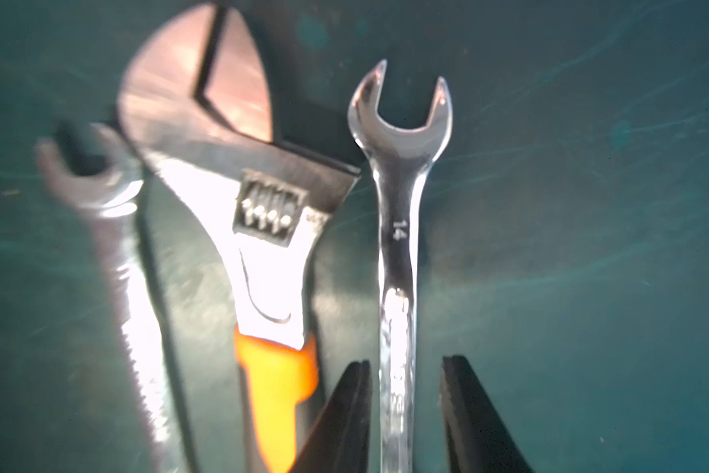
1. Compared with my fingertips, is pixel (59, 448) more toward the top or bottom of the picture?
bottom
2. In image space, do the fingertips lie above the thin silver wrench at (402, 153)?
no
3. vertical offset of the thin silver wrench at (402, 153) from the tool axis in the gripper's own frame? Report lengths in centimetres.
up 6cm
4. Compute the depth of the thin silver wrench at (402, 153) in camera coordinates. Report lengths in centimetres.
10cm
